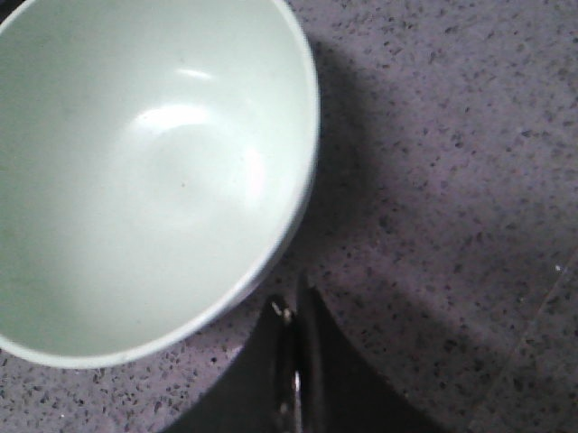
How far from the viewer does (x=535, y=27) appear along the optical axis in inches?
6.31

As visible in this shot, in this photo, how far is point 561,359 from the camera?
0.436ft

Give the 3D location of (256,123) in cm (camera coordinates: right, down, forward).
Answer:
(-1.4, -3.2, 17.0)

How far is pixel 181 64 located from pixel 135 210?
0.204ft

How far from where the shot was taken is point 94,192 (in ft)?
0.594

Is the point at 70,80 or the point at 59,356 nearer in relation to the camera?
the point at 59,356

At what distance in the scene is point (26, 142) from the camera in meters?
0.165

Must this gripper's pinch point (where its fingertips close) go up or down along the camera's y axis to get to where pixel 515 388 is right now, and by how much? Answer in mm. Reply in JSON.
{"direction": "down", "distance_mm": 23}

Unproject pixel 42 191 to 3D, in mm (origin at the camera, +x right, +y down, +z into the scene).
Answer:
(-95, -6, 170)

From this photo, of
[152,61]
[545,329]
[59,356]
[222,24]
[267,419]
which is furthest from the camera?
[152,61]

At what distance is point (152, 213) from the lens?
17.9 cm

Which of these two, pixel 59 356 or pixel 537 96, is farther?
pixel 537 96

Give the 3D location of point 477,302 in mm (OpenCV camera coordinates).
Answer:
(59, 31, 143)

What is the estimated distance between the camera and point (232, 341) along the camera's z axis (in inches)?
6.31

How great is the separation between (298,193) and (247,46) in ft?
0.236

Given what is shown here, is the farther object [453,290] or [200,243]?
[200,243]

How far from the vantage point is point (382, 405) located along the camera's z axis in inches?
2.65

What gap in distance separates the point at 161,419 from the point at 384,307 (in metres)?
0.089

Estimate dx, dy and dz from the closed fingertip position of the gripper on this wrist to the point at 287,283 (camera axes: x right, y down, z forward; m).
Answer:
(-0.002, -0.004, 0.043)

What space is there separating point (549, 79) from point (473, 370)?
10.1 cm

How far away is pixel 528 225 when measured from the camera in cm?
14.4

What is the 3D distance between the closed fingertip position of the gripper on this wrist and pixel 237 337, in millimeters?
50

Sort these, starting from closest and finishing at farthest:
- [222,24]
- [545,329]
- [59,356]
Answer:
[59,356] < [545,329] < [222,24]

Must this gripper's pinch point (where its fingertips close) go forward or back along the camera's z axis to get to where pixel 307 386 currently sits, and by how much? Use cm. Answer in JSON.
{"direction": "back", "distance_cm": 3.2}

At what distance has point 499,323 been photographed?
0.458ft

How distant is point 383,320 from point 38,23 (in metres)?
0.160

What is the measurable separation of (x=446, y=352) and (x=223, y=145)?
0.110 m
